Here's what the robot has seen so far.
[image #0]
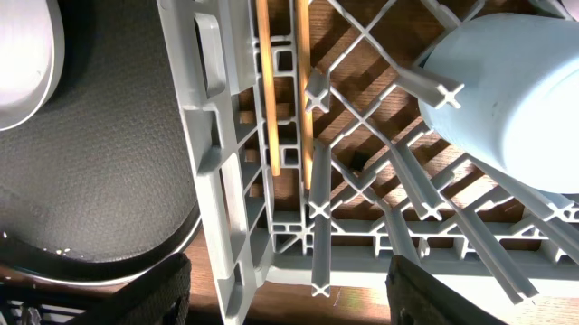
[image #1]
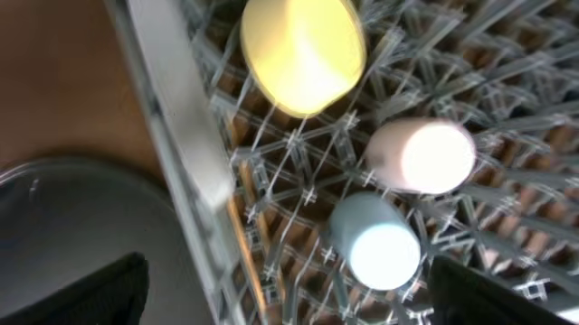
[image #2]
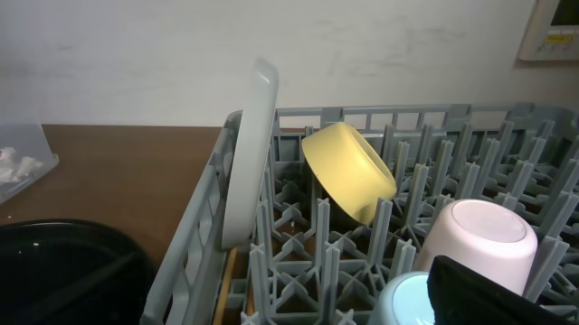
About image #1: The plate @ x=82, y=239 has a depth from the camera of 36.3 centimeters.
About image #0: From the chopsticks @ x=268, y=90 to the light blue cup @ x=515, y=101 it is 13.6 centimeters.
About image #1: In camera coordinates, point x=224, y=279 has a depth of 28.2 centimeters.
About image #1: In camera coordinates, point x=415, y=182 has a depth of 23.2 centimeters.
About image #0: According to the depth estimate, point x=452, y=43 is 15.5 centimeters from the camera.
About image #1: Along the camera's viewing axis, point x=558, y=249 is 32.1 centimeters out.
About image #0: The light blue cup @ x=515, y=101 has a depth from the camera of 10.5 centimeters.
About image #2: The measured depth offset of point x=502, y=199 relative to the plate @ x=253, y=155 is 3.8 centimeters.
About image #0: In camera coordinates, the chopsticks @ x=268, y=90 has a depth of 19.9 centimeters.
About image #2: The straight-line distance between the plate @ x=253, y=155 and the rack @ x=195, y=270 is 10.2 centimeters.
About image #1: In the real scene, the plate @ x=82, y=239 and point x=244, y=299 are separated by 21.7 centimeters, point to point.
